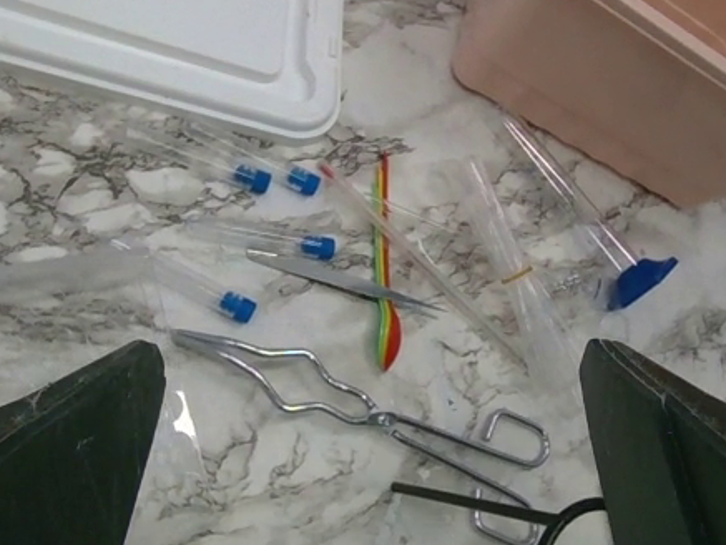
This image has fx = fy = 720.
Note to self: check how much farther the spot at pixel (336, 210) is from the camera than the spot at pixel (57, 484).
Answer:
approximately 33.6 cm
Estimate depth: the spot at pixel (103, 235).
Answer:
approximately 37.8 cm
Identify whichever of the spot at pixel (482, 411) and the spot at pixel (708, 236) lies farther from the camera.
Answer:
the spot at pixel (708, 236)
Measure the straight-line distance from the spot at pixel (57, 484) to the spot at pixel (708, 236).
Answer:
approximately 59.7 cm
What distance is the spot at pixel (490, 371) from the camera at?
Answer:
approximately 45.0 cm
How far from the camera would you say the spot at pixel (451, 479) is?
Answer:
approximately 41.2 cm
